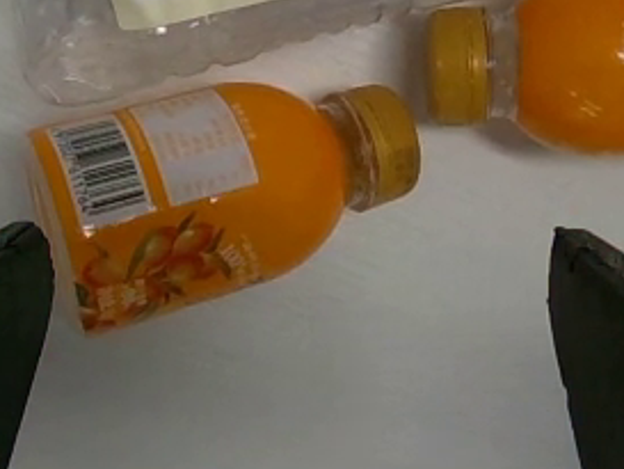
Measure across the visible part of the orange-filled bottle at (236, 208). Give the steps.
True size: about 5.7 cm
Edges: (207, 90), (254, 281)
Apparent size = sqrt((254 - 207)^2 + (281 - 90)^2) = 197 px
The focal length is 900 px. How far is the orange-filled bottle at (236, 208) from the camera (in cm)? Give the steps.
Depth = focal length * true size / apparent size = 900 * 5.7 / 197 = 26.0 cm
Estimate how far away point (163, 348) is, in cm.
32.1
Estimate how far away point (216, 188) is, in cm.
24.8
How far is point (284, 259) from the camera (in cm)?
26.8
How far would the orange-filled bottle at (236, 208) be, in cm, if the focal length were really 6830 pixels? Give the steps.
Depth = focal length * true size / apparent size = 6830 * 5.7 / 197 = 197.6 cm
